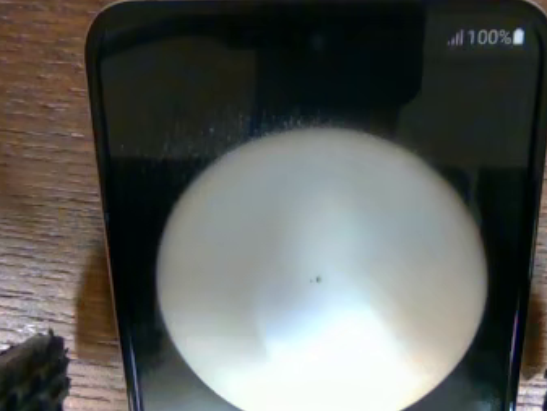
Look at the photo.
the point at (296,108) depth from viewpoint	82 millimeters.
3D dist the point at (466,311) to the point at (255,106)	49 millimeters.
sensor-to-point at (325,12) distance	78 millimeters.
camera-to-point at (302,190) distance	83 millimeters.
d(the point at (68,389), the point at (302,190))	60 millimeters.
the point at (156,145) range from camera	86 millimeters.
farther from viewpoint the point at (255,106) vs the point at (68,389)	The point at (68,389).
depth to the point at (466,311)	87 millimeters.
